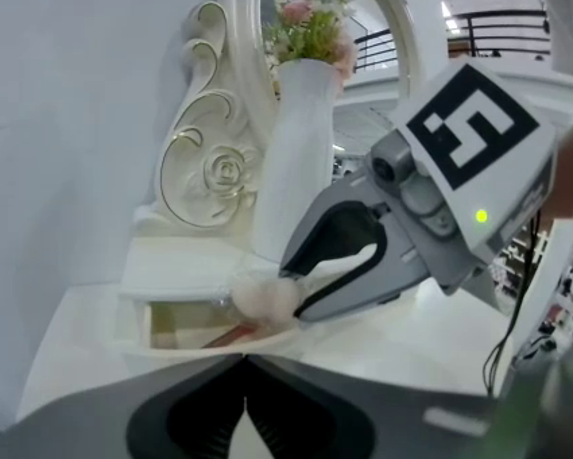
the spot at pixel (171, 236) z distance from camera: 0.25 m
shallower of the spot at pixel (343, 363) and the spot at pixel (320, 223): the spot at pixel (320, 223)
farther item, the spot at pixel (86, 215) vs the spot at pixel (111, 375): the spot at pixel (86, 215)
